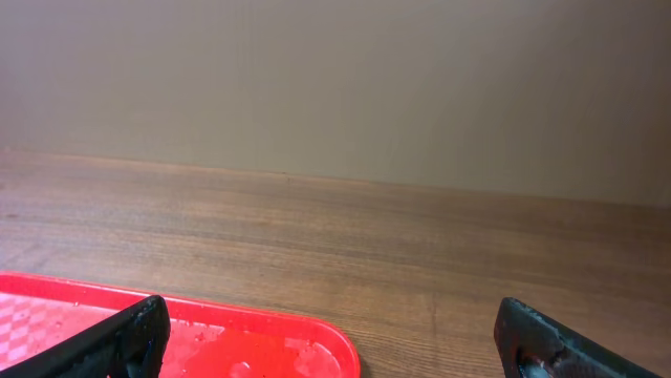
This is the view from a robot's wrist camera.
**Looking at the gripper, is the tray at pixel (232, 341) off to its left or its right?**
Left.

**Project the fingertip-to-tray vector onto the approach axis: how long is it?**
0.142m.

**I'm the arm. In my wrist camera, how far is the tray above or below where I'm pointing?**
0.176m down.

